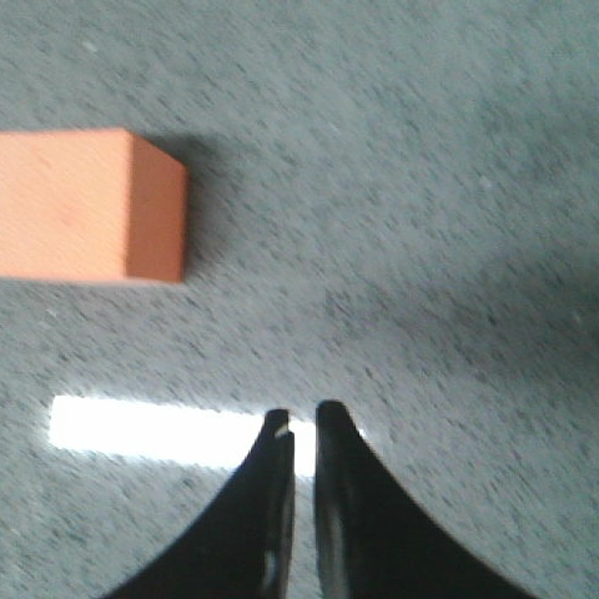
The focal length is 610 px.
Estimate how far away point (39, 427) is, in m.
0.31
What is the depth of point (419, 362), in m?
0.28
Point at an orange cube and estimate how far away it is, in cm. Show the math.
Location: (85, 206)
Edge pixels: (81, 281), (86, 130)
Size in the image = √((86 - 81)² + (281 - 130)²) = 151 px
Physical size ≈ 5.9 cm
Distance from the camera = focal length × physical size / size in the image = 610 × 5.9 / 151 = 23.8 cm
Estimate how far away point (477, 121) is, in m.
0.28
